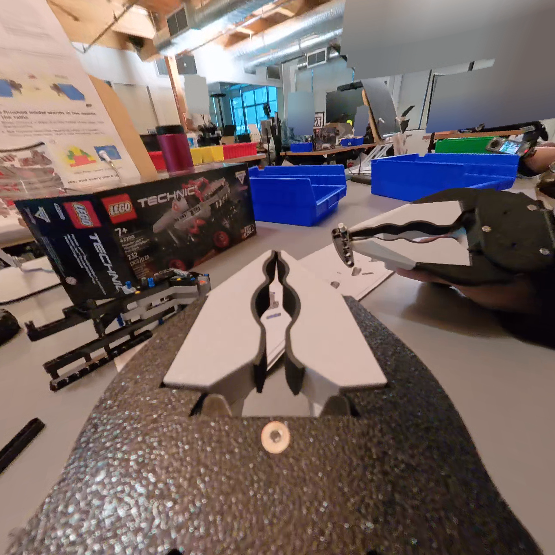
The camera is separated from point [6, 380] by 21.8 centimetres.
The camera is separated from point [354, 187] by 85.9 centimetres.
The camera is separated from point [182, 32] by 413.0 centimetres.
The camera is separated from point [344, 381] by 6.5 centimetres.
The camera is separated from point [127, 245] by 29.7 centimetres.
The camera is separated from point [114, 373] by 21.6 centimetres.
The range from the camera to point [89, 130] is 37.0 centimetres.
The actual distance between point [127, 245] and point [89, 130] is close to 23.2 centimetres.
